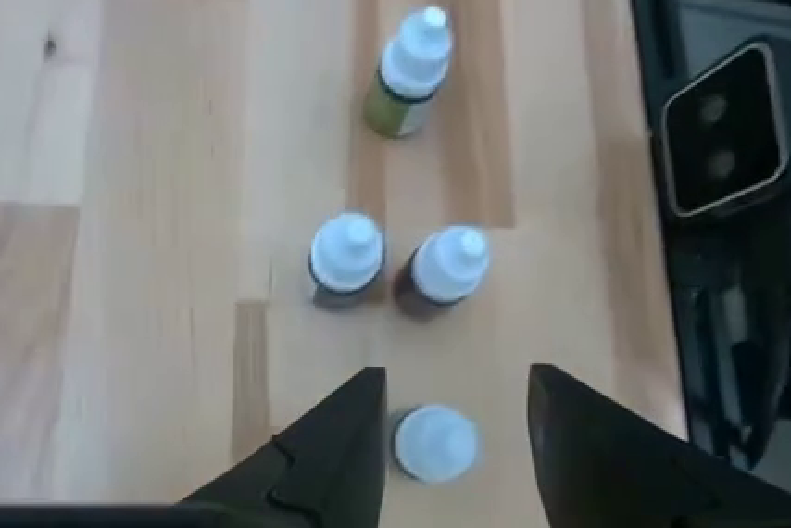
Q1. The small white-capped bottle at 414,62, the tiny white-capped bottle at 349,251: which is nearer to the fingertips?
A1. tiny white-capped bottle

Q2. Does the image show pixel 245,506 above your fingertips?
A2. no

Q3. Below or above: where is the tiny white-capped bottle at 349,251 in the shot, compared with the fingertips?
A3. above

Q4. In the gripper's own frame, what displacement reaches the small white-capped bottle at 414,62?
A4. left by 0.3 inches, up by 2.3 inches, forward by 2.9 inches

